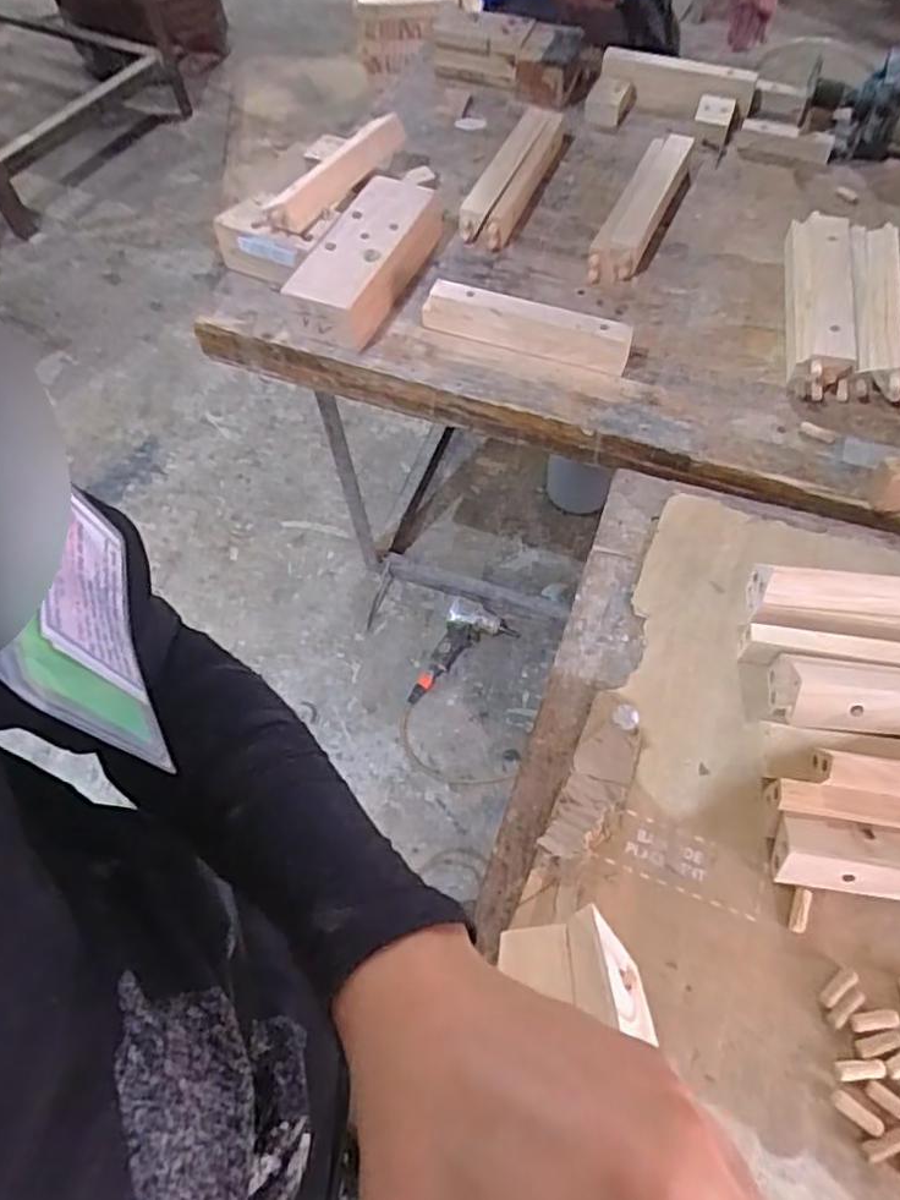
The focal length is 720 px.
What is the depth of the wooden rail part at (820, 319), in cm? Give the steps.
Endpoints: (814, 212), (821, 401)
Actual span ≈ 21.5 cm
Span in pixels = √((821 - 814)² + (401 - 212)²) = 189 px
Distance from the camera = focal length × actual span / span in pixels = 720 × 21.5 / 189 = 81.9 cm
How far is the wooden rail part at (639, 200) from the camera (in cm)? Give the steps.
Endpoints: (677, 133), (599, 284)
Actual span ≈ 21.0 cm
Span in pixels = √((677 - 599)² + (284 - 133)²) = 170 px
Distance from the camera = focal length × actual span / span in pixels = 720 × 21.0 / 170 = 88.9 cm
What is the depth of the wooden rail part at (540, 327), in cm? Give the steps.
Endpoints: (424, 302), (629, 354)
Actual span ≈ 23.0 cm
Span in pixels = √((629 - 424)² + (354 - 302)²) = 211 px
Distance from the camera = focal length × actual span / span in pixels = 720 × 23.0 / 211 = 78.5 cm
